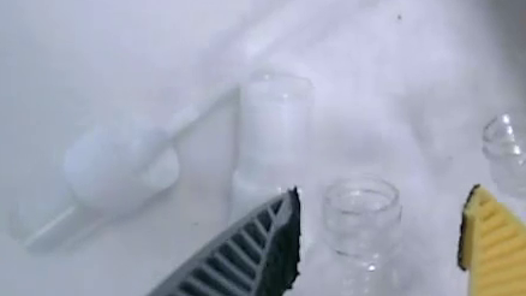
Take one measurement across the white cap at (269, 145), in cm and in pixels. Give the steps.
True size ~ 1.9 cm
Edge pixels: (238, 143), (308, 149)
Size in pixels = sqrt((308 - 238)**2 + (149 - 143)**2) = 70 px
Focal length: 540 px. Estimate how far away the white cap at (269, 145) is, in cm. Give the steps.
Depth = focal length * true size / size in pixels = 540 * 1.9 / 70 = 14.7 cm
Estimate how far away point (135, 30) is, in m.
0.139
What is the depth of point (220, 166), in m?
0.152
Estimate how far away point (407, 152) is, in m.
0.150
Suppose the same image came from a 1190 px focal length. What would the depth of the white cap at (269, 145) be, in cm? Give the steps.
Depth = focal length * true size / size in pixels = 1190 * 1.9 / 70 = 32.3 cm
